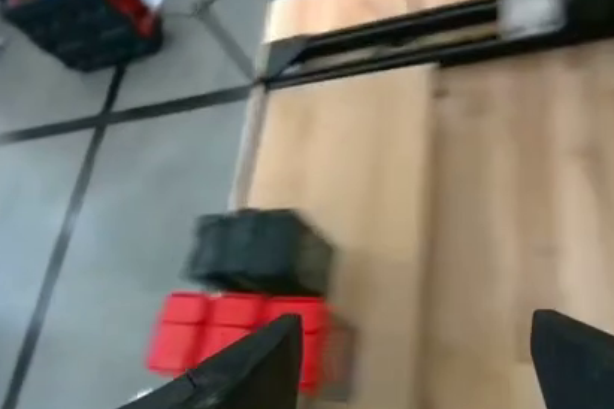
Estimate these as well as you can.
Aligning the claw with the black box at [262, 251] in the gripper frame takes 9 cm to the left and 8 cm down.
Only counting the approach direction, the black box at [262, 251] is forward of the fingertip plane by 25 cm.
